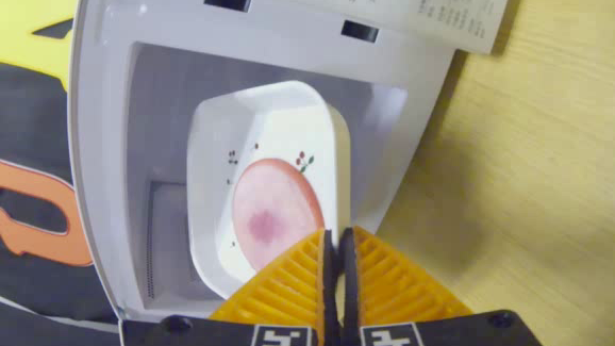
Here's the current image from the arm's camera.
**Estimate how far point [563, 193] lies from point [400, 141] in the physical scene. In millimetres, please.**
121 mm

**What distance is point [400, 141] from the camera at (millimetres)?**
237 mm

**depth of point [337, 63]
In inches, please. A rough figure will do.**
7 in

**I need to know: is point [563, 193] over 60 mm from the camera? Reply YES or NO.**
YES

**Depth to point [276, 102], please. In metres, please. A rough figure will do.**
0.18 m

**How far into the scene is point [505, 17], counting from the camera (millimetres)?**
172 mm

